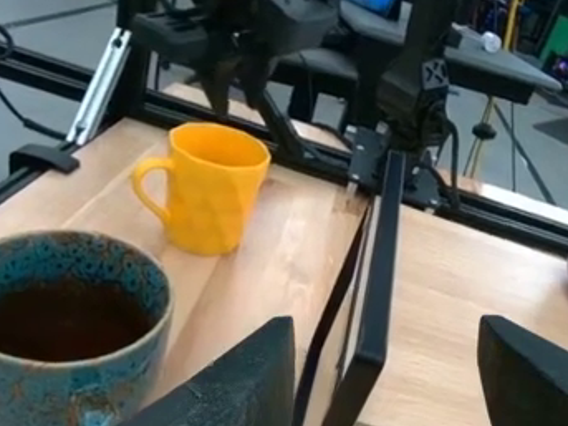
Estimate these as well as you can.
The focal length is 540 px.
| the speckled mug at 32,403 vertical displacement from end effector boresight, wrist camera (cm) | down: 8.8 |
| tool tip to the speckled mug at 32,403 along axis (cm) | 9.2 |
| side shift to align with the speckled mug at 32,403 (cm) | left: 14.2 |
